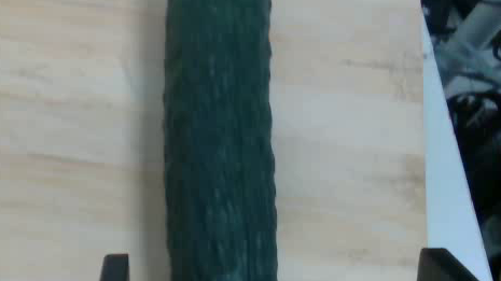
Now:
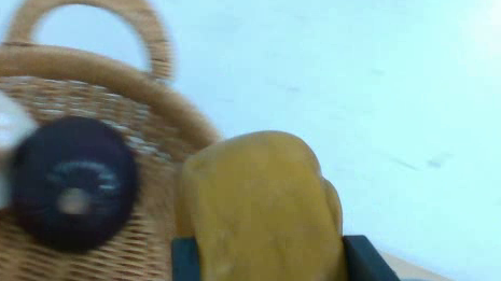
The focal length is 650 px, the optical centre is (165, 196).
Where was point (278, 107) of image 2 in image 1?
out of view
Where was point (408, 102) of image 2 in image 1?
out of view
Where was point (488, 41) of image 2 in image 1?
out of view
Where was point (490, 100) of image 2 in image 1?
out of view
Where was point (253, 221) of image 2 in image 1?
out of view
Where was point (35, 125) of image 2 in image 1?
out of view
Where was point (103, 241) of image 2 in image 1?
out of view
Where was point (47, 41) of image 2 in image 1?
out of view
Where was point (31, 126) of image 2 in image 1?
out of view
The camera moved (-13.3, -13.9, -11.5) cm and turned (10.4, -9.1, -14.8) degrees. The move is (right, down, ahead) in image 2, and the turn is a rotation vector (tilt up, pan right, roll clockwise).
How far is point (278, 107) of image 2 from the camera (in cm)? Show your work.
In image 1: out of view, so can't triangulate
Depth ≈ 51.8 cm
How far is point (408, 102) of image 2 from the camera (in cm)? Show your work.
In image 1: out of view, so can't triangulate
Depth ≈ 53.2 cm
